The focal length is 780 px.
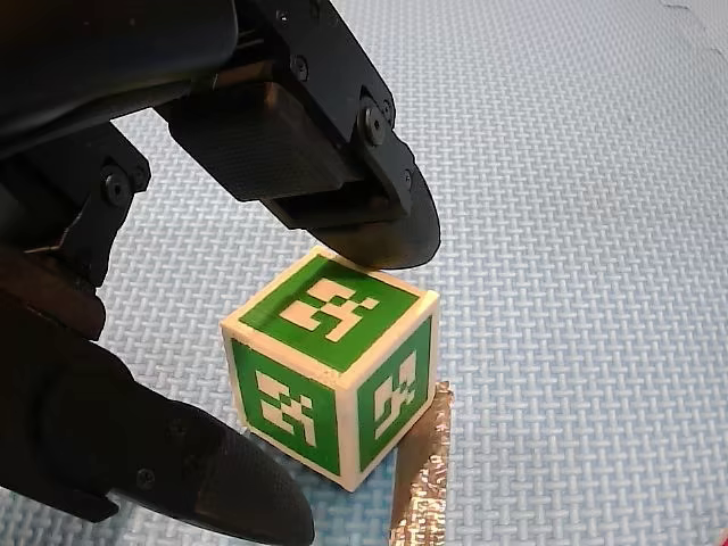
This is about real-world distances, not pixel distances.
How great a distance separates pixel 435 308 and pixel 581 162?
125 millimetres

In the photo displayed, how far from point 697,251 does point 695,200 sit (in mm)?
27

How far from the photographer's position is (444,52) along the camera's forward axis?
307 mm

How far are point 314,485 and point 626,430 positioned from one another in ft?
0.247

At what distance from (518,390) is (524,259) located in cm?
4.7

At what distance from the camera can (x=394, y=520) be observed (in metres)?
0.159

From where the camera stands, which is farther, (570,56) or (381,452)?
(570,56)

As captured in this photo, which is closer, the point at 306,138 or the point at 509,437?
the point at 306,138

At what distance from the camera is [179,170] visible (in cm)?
25.7

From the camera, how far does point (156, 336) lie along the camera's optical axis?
0.204 meters

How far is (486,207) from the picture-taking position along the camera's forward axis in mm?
231

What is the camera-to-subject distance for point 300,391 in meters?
0.142

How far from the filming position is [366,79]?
0.413 ft

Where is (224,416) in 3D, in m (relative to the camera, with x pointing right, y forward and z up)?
(-0.023, 0.184, -0.026)

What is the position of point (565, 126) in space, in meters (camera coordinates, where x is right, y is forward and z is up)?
(0.089, 0.261, 0.065)

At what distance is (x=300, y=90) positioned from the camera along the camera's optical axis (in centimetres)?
10.8

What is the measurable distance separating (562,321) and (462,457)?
0.167 feet

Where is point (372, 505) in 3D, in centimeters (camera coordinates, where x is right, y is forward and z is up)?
(1.1, 16.2, -4.3)

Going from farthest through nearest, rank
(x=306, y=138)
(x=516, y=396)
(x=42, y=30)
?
1. (x=516, y=396)
2. (x=306, y=138)
3. (x=42, y=30)

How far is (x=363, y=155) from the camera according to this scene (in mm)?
124

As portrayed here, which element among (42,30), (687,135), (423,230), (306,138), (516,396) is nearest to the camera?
(42,30)

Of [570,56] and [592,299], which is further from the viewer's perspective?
[570,56]

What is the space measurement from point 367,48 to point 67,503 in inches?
10.60
